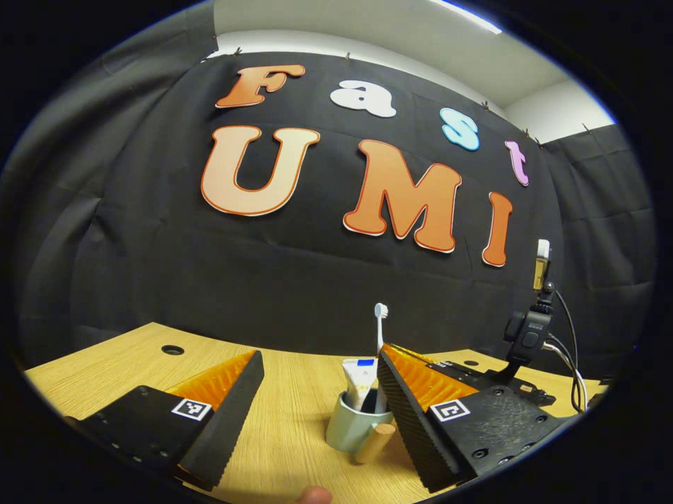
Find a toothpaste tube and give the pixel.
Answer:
(359, 381)

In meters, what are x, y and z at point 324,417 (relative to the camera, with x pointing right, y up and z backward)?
(-0.012, -0.328, -0.291)

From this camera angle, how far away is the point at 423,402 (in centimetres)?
6.3

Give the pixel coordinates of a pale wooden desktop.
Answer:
(295, 434)

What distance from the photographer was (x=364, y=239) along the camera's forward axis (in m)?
0.614

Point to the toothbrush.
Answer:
(380,333)

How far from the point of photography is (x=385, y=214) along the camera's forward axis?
62.1 cm

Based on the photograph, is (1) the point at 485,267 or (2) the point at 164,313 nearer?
(2) the point at 164,313

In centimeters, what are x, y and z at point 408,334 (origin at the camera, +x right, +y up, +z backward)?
(22.9, -28.8, -63.3)

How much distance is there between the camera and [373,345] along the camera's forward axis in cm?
61.9

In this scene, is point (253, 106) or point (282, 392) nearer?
point (282, 392)

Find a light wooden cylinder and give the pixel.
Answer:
(375, 442)

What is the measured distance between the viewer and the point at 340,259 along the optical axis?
60.4 cm

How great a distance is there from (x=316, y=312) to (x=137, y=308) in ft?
1.821

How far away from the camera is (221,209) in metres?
0.548

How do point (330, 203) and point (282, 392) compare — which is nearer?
point (282, 392)

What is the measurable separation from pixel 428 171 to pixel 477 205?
0.247 meters

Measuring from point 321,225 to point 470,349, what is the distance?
79.0 cm

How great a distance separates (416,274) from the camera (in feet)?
2.118

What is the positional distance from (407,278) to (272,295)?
0.389 meters

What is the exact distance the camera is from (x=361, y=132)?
630mm
